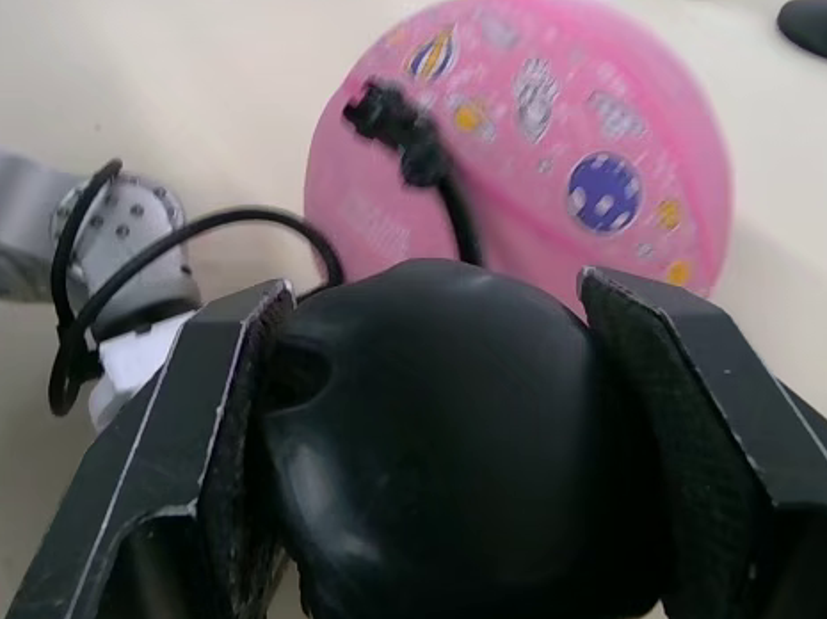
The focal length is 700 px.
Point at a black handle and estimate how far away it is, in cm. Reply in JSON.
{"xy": [461, 465], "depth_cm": 6.7}
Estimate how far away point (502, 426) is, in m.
0.070
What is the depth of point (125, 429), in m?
0.064
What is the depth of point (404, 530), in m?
0.064
